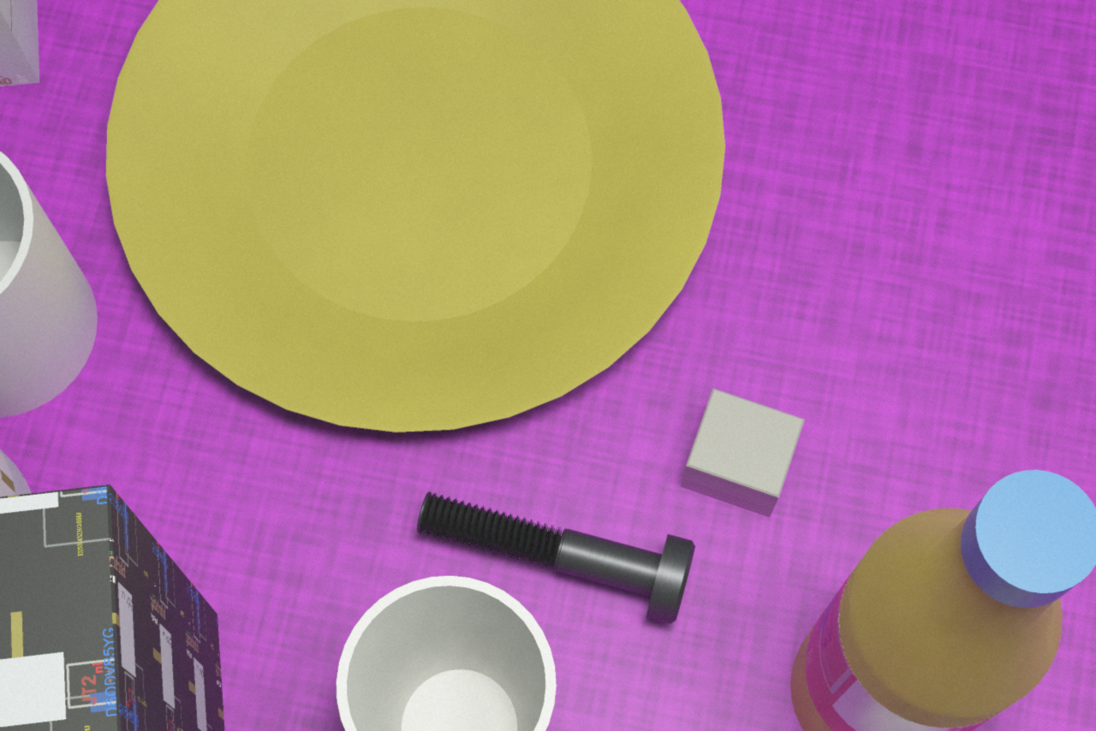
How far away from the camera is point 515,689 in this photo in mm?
637

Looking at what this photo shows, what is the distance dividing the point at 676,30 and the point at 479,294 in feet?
0.421

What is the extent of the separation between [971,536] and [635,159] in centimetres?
30.3

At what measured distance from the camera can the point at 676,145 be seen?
0.709 meters

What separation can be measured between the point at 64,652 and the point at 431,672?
190 mm

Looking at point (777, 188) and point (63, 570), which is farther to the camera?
point (777, 188)

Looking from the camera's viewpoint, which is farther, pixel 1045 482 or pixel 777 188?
pixel 777 188

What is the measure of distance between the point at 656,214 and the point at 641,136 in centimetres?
3.5

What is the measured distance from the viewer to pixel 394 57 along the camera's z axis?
736 mm

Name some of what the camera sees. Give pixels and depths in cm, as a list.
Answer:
- block [741, 453]: 65.7 cm
- bolt [568, 551]: 65.2 cm

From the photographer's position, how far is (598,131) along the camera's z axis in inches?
28.52

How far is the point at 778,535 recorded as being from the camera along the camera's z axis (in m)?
0.678

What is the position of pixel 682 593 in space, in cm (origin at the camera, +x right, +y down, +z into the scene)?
(4.7, 7.9, 64.3)

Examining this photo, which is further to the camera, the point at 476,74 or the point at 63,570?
the point at 476,74

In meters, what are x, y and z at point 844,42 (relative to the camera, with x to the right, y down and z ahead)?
(0.119, -0.129, 0.743)

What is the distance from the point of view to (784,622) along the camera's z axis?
0.667 m

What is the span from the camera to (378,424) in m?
0.665

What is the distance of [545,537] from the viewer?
2.151 ft
